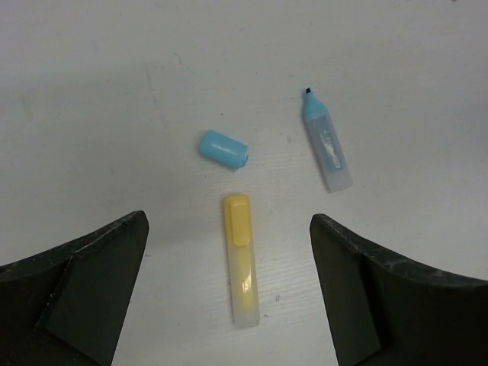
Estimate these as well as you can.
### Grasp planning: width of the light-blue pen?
2.4 cm

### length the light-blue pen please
10.2 cm

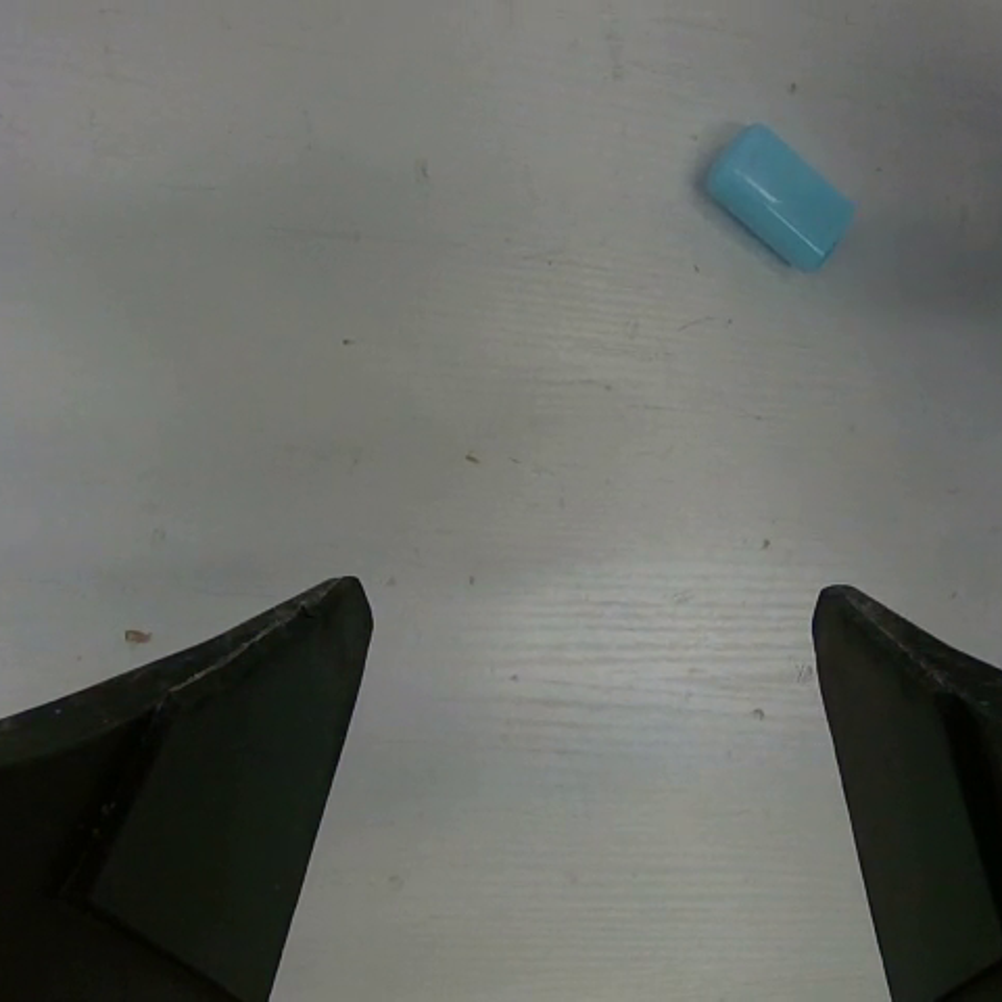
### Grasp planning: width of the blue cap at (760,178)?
2.4 cm

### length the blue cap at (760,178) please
4.1 cm

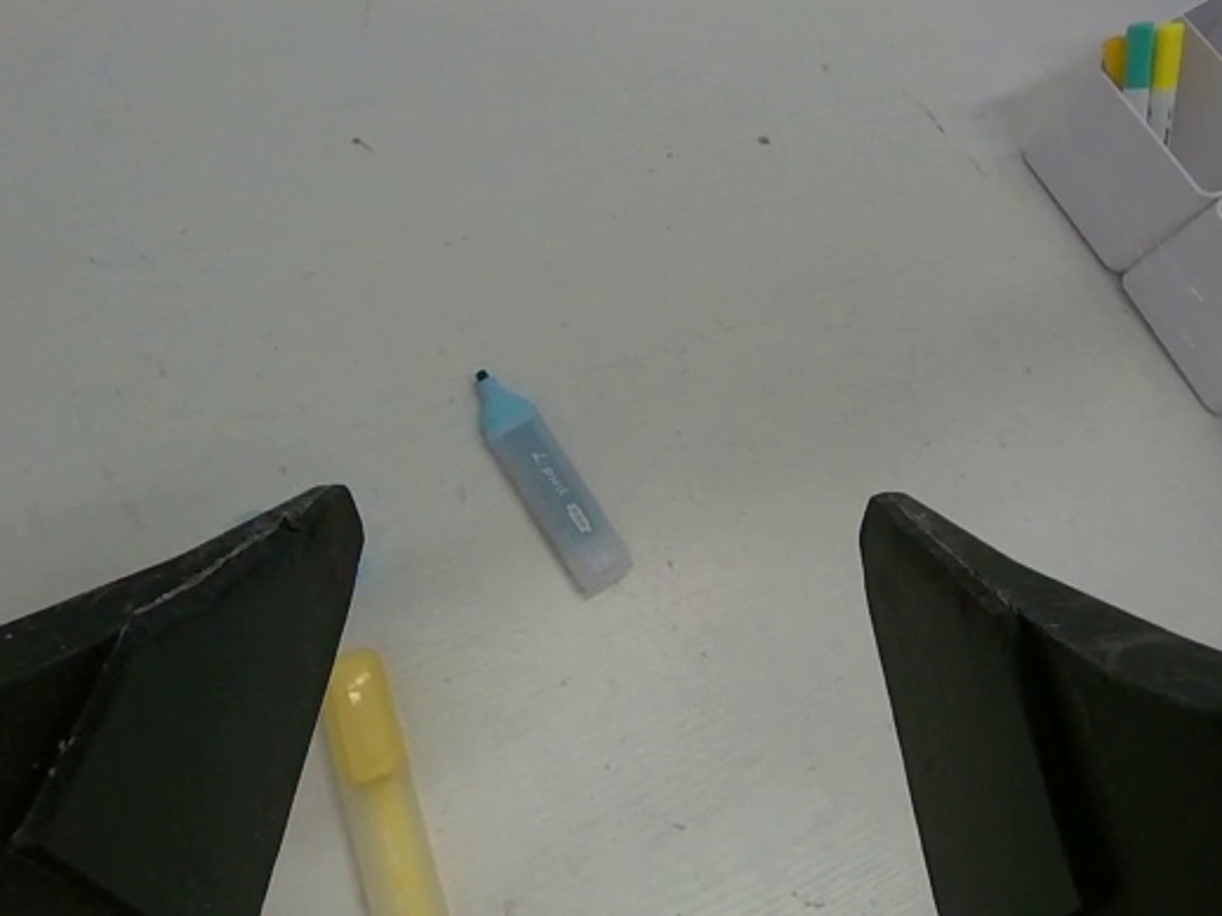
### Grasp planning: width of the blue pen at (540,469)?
2.5 cm

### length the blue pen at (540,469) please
10.2 cm

